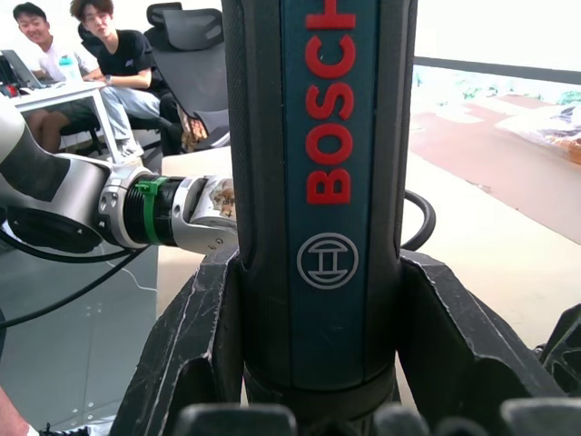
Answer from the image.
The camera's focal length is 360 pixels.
which one closer to camera, the spot at pixel <379, 232> or the spot at pixel <505, 189>? Tell me briefly.

The spot at pixel <379, 232>, by the look of it.

Which has the larger depth value, the spot at pixel <388, 383> or the spot at pixel <215, 237>? Answer in a sentence.

The spot at pixel <215, 237> is further away.

Find the depth of the spot at pixel <398, 81>. Use m. Tell me briefly.

Close to 0.06 m.

Roughly how far is the spot at pixel <388, 383> from the spot at pixel <251, 282> in the actual scene? Use m. Answer in a sentence.

I'd say 0.04 m.

Report the depth value at the spot at pixel <251, 282>. Use m. Answer in a sentence.

The camera is 0.07 m from the spot at pixel <251, 282>.

